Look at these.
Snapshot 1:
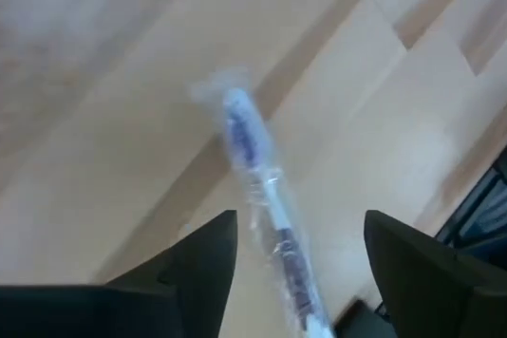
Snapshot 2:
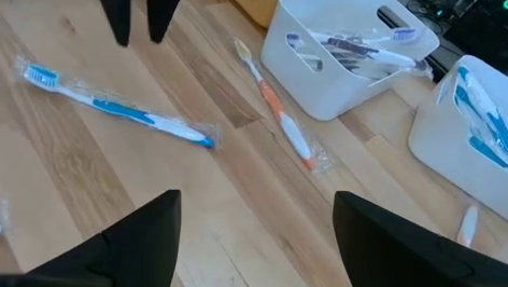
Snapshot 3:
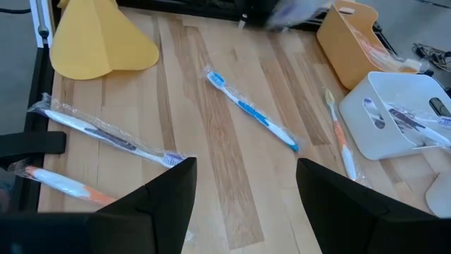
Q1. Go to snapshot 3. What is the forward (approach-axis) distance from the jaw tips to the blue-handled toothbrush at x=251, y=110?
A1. 0.251 m

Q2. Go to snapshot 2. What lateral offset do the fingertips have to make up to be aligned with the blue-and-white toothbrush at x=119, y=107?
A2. 0.111 m left

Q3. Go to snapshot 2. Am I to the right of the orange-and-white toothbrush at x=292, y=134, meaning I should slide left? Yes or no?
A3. no

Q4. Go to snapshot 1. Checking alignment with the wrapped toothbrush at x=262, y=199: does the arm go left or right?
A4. left

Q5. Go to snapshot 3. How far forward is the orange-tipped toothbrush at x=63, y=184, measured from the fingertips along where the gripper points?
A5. 0.100 m

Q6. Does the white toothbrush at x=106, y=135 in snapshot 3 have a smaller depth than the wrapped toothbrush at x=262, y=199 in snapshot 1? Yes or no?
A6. no

